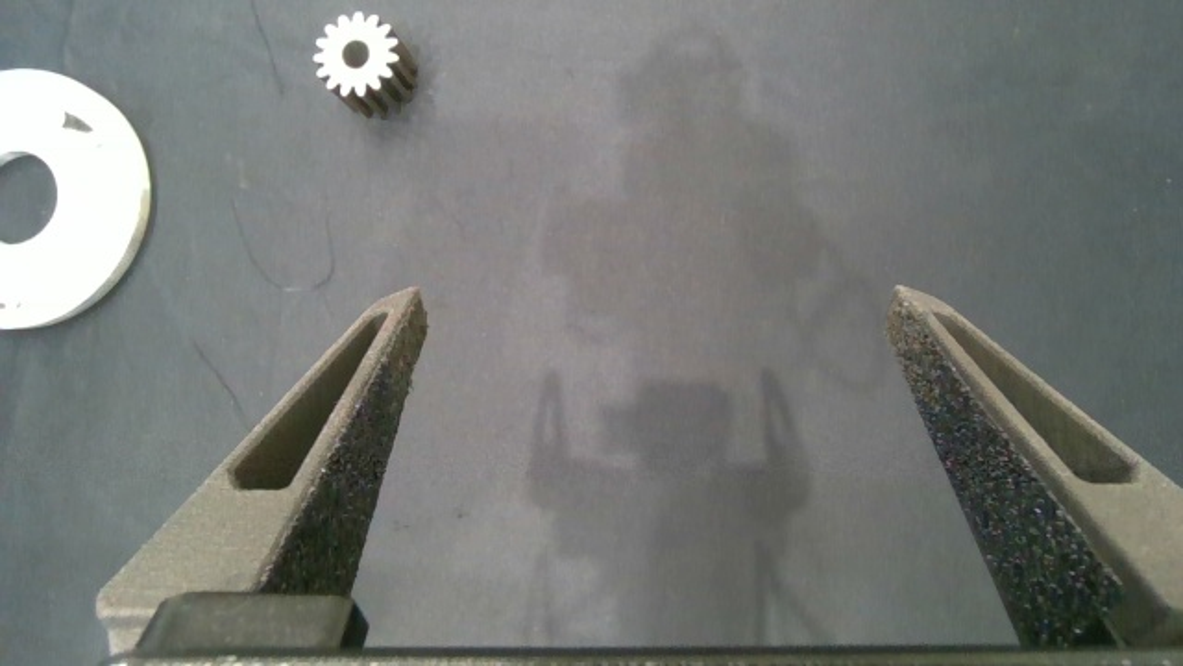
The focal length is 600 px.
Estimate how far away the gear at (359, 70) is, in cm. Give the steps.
Real size ≈ 4.0 cm
Endpoints: (334, 92), (397, 37)
Apparent size = √((397 − 334)² + (92 − 37)²) = 84 px
Distance = focal length × real size / apparent size = 600 × 4.0 / 84 = 28.6 cm
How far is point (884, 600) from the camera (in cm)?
27.3
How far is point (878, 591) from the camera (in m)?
0.273
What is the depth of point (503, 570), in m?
0.287
